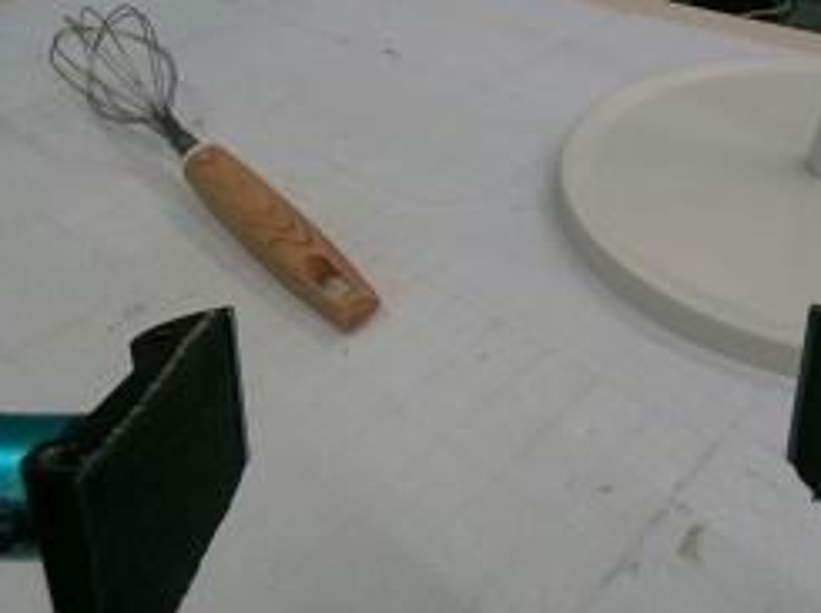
Q1. If the camera may only move in a straight line, which of the wooden handle or the whisk is the shorter trip to bump?
A1. the wooden handle

Q2. Which side, left or right, should the arm veer to deliberately nudge the whisk?
A2. left

Q3. If things can only be pushed leftward in the camera's view, which of the wooden handle or the whisk should be pushed to widen the gap between them?
A3. the whisk

Q4. For a loop over y counting down from height-1 in top-left-origin pixel coordinates, which is reached first, the whisk or the wooden handle?
A4. the wooden handle

Q5. To drag the wooden handle away from the centre of the photo, which way should it be pulled, left or right?
A5. left

